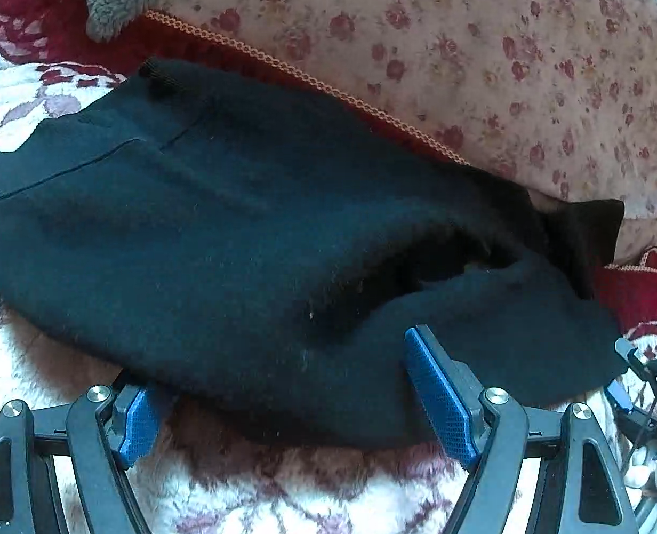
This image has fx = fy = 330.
Operator: Is pixel (120, 391) further back in the scene than pixel (230, 55)?
Robot: No
Operator: Range to pixel (186, 470) in cm? Leave out the unit.
Robot: 9.2
Operator: I want to know how far pixel (186, 470) is from pixel (230, 55). Use cm. Leave out the unit.
Robot: 32.4
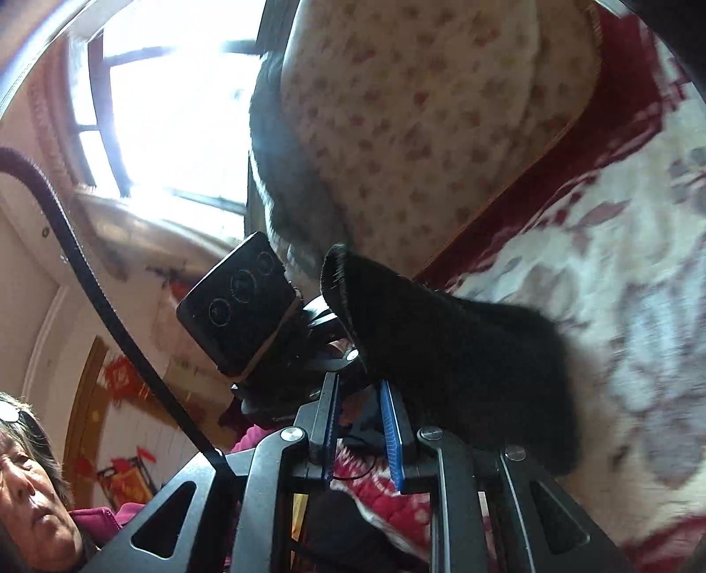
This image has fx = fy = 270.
Operator: Is pixel (527, 175) further back in the scene than pixel (399, 161)?
Robot: No
Operator: Range to pixel (254, 132) in cm? Leave out the unit.
Robot: 56.2
Operator: I want to know how far pixel (129, 380) is from pixel (399, 161). Use cm. Leave out the unit.
Robot: 247.5
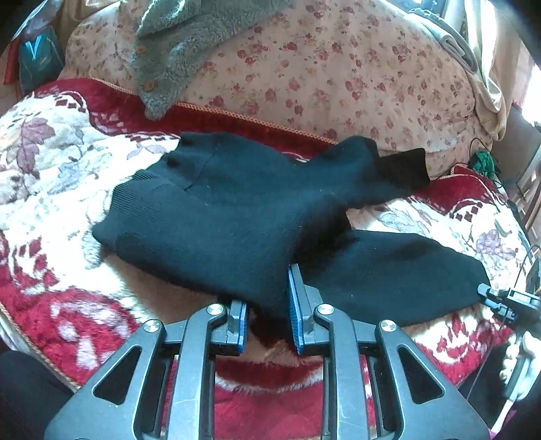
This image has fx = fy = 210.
Operator: Is pixel (390, 65) further back in the scene than pixel (329, 270)?
Robot: Yes
Operator: Range to pixel (117, 210) in cm? Leave out the unit.
Robot: 13.3
Operator: I want to know how far pixel (399, 148) is from pixel (208, 333). Use cm. Leave out the unit.
Robot: 57.2
